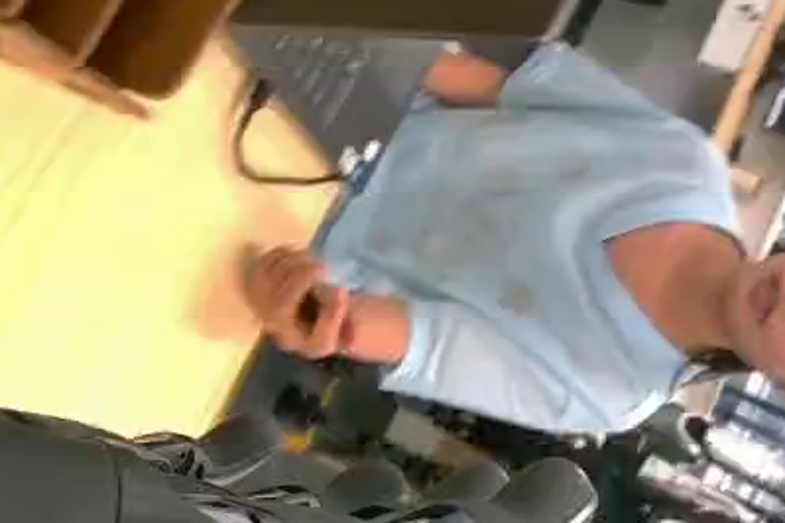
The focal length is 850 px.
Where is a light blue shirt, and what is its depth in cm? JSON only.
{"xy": [486, 215], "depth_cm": 99.6}
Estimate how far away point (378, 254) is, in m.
1.03
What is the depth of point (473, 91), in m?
1.03
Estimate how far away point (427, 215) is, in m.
1.02
